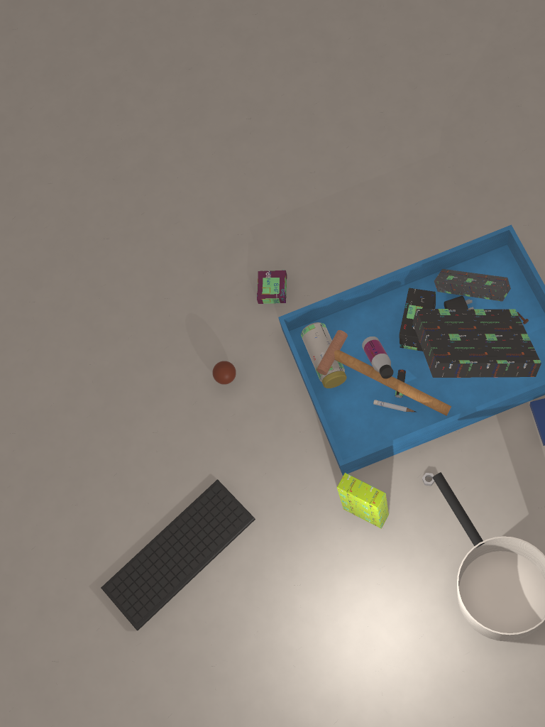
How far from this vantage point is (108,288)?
2643mm

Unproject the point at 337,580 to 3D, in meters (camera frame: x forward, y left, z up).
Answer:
(2.273, -0.143, -0.477)

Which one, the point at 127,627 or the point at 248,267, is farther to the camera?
the point at 248,267

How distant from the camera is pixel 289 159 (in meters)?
2.718

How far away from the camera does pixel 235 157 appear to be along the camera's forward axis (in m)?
2.744

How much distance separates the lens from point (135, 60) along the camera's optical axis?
2.919 metres

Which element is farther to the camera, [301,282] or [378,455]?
[301,282]

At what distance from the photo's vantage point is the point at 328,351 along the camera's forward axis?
7.853 ft

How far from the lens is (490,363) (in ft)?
7.424

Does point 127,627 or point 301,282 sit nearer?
point 127,627

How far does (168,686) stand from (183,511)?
385mm

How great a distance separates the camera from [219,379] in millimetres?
2453

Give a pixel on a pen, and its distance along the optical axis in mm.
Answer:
(392, 406), 2397 mm

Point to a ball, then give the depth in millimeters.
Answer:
(224, 372), 2446 millimeters

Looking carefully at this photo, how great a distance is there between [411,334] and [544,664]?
77.3 centimetres

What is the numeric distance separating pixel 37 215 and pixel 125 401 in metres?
0.611

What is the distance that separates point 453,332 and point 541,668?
0.740 m

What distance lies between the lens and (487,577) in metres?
2.226

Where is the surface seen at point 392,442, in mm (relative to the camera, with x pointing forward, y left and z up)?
(2299, -268, -176)
